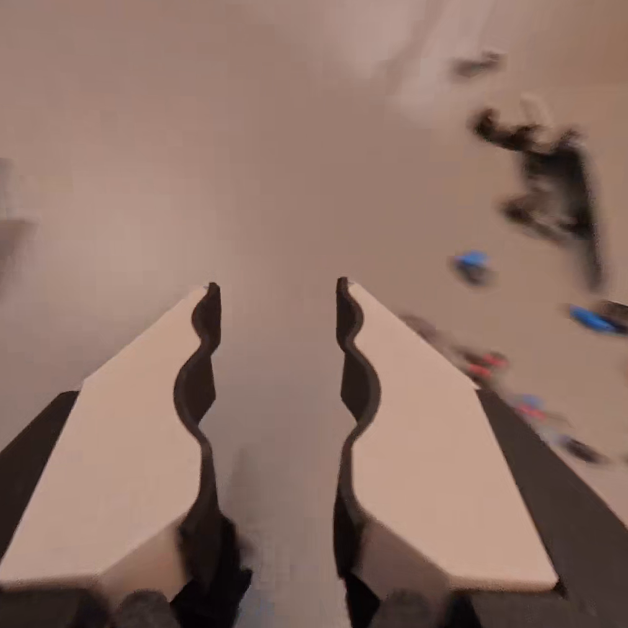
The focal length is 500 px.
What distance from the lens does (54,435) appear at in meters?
0.08

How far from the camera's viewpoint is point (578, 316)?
245 millimetres

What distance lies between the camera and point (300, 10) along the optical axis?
30.0 cm

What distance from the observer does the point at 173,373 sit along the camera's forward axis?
0.308ft

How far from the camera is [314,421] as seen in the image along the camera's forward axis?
20.4 centimetres

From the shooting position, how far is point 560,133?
0.879 ft

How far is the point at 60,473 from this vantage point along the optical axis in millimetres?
71

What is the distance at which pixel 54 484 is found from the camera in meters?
0.07

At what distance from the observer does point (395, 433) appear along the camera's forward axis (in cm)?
8.4
